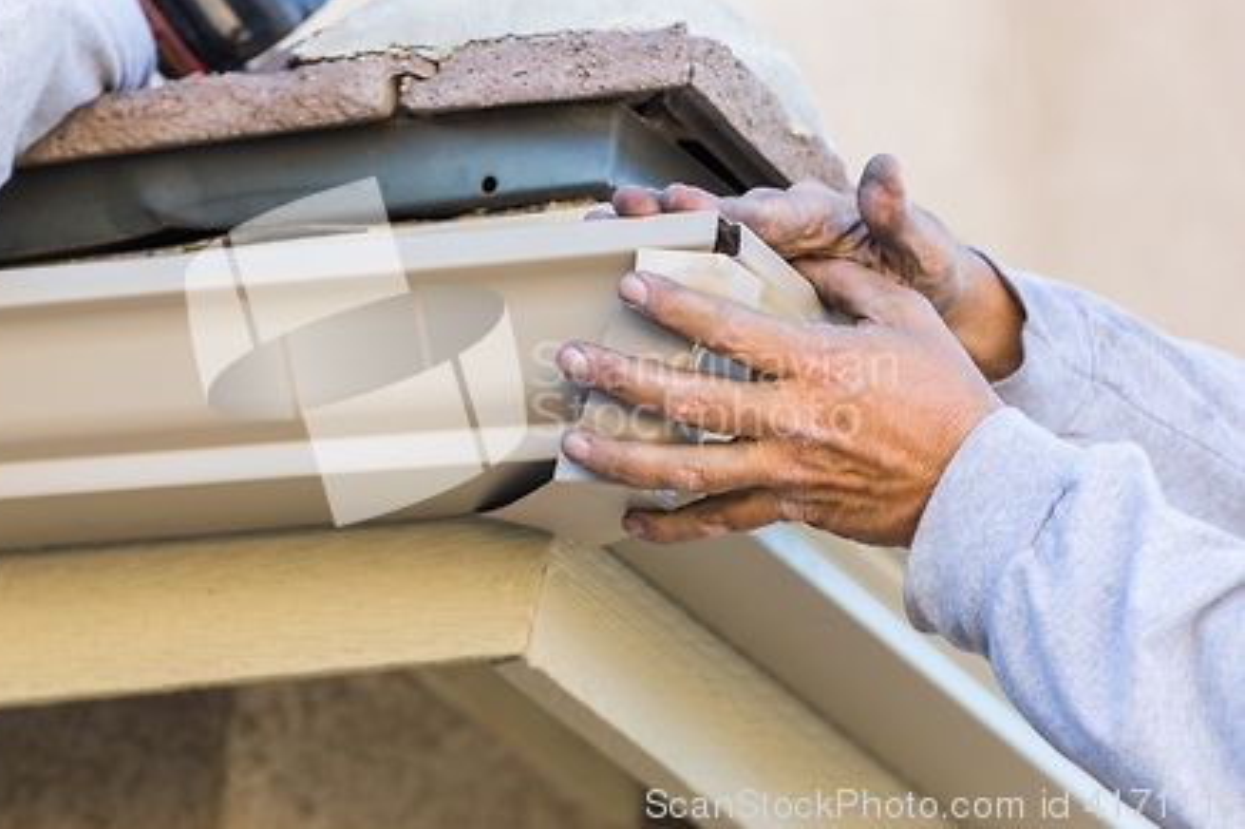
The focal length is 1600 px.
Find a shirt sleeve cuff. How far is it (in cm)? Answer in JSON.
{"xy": [981, 525], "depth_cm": 61.7}
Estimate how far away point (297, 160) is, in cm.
70.1
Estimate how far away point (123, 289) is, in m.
0.608
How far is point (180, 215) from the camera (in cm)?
71.6
